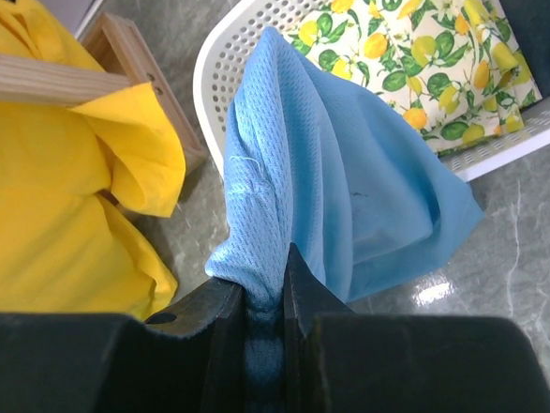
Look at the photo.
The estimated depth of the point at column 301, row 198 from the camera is 14.6 cm.
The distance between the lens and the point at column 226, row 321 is 7.3 cm.
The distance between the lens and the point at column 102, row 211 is 48.7 cm.
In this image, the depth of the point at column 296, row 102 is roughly 13.7 cm.
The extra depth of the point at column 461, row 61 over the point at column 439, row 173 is 7.3 cm.
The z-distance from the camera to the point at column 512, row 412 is 2.8 cm.
